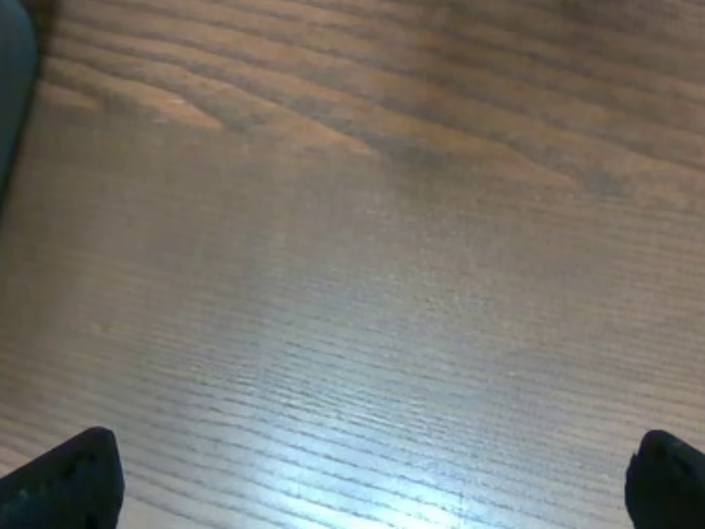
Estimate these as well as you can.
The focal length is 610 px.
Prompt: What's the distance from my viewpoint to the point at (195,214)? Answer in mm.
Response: Estimated at 284 millimetres.

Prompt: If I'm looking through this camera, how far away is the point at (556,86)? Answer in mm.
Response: About 260 millimetres from the camera.

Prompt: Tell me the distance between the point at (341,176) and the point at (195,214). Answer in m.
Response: I'd say 0.070 metres.

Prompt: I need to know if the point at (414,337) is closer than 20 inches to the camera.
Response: Yes.

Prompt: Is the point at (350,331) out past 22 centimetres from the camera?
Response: Yes.

